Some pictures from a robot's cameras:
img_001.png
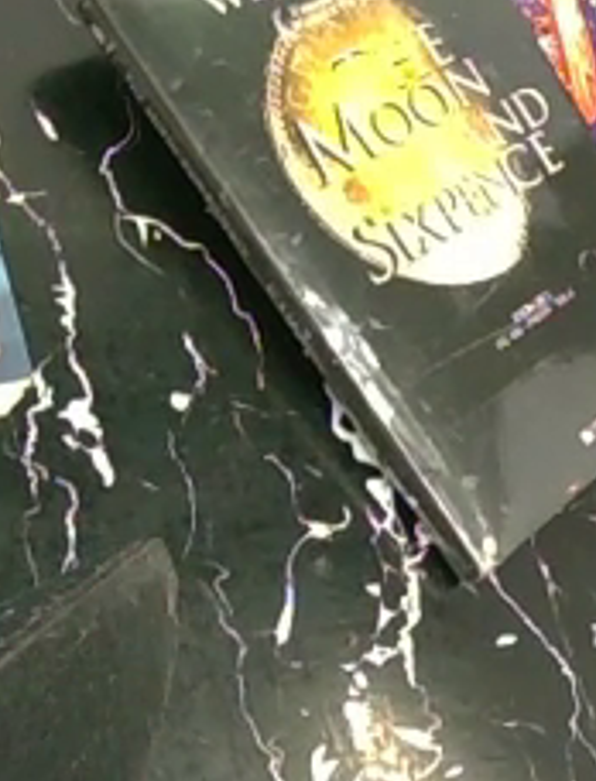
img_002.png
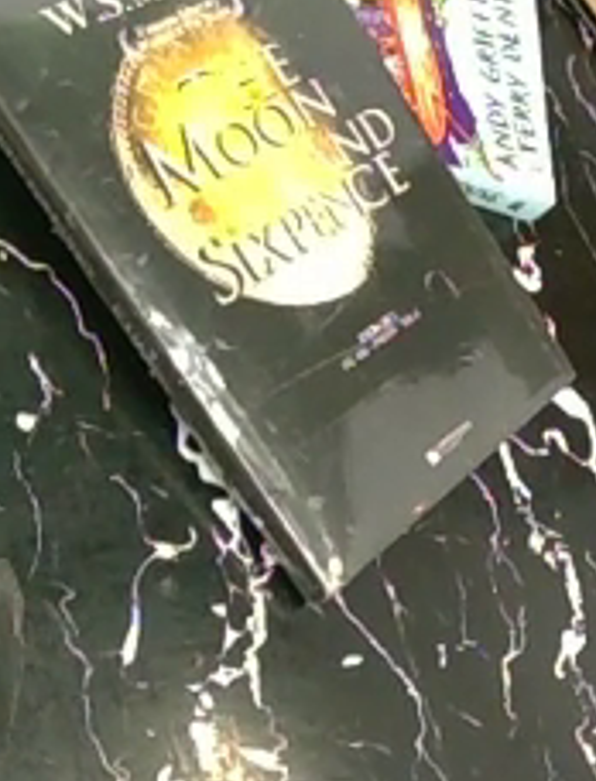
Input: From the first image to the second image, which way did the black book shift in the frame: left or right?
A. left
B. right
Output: A
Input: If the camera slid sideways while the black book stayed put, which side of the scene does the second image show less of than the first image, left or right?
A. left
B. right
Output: A
